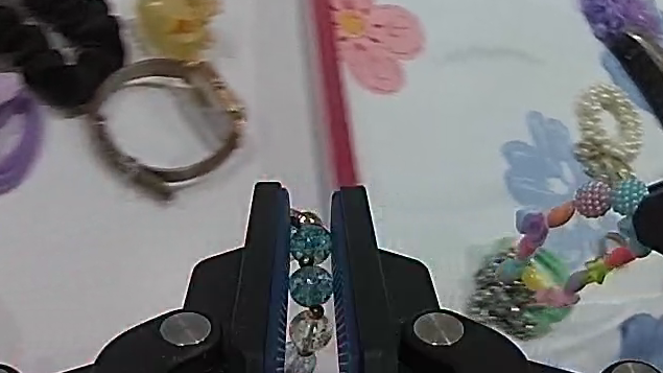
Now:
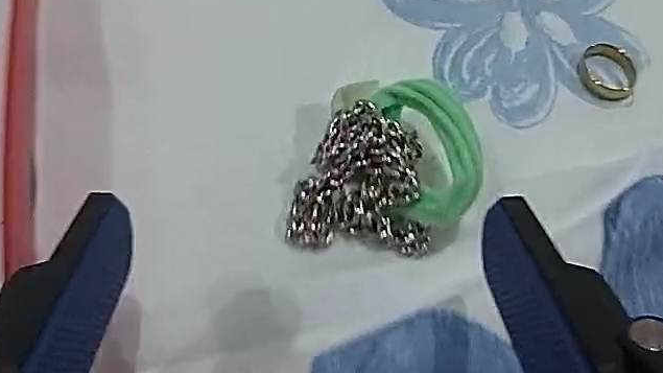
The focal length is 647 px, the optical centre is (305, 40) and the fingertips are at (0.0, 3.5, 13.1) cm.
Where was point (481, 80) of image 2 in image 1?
[552, 246]
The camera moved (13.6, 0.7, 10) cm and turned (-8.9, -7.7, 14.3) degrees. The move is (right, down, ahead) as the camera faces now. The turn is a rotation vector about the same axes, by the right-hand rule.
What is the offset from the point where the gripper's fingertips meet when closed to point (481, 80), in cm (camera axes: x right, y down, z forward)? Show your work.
Match in image 1: (552, 246)
Lens distortion: too large to triangulate
Depth ≈ 20.8 cm
Right of the camera = (x - centre x) · depth / focal length = (481 - 305) · 20.8 / 647 = 5.7 cm
Down from the camera = (y - centre y) · depth / focal length = (80 - 40) · 20.8 / 647 = 1.3 cm
From the fingertips = (right, down, depth) - fingertips = (5.7, 1.3, 20.8) - (0.0, 3.5, 13.1) = (5.7, -2.2, 7.7) cm
Would closing now pinch that exact spot? no
